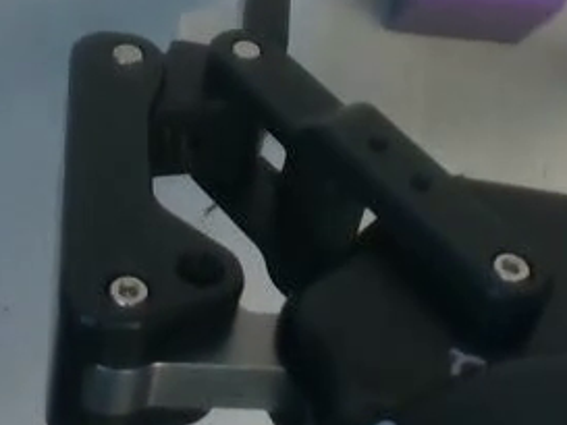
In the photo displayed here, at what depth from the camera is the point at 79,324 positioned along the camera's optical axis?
0.451ft

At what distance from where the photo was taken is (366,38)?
0.908 ft

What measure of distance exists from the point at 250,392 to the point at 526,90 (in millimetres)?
158

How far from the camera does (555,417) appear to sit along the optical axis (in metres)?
0.114

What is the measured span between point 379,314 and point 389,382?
1.1 centimetres

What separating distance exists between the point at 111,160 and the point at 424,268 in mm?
43

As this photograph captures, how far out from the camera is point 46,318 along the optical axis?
0.338 meters

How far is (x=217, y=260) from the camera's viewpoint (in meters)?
0.147

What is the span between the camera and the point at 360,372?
0.437 ft

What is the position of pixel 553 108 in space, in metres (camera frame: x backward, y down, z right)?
(-0.288, -0.024, 0.062)

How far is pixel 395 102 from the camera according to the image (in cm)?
28.8

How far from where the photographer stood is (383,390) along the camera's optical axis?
0.131 metres

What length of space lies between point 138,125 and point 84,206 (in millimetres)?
18

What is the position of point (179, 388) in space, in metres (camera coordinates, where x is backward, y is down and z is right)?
(-0.145, 0.020, -0.012)

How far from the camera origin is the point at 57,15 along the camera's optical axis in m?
0.275

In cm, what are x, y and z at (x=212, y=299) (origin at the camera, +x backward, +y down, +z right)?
(-14.3, 1.0, -0.8)

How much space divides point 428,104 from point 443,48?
0.016 metres
